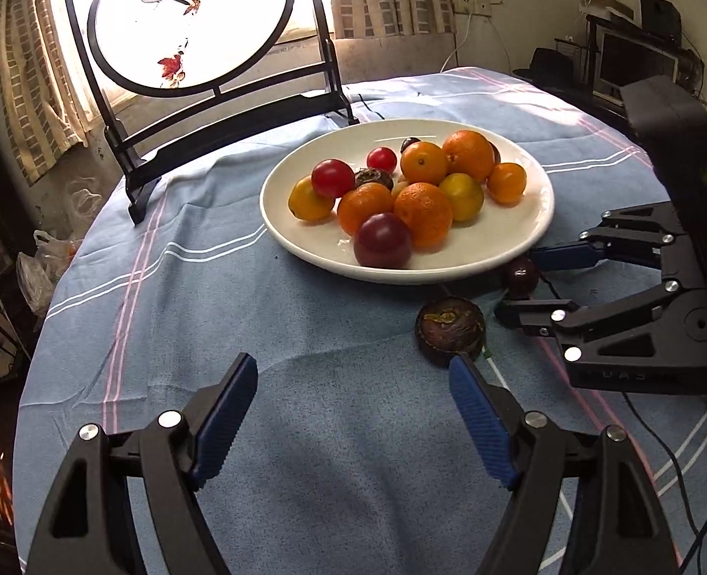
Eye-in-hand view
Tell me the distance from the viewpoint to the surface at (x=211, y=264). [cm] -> Approximately 25.2 centimetres.
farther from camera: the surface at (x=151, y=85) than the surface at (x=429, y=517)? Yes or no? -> Yes.
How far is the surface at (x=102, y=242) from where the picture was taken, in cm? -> Approximately 31.9 centimetres.
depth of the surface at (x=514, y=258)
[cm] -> Approximately 16.7 centimetres.
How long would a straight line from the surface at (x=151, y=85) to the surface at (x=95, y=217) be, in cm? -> Approximately 81.5 centimetres.
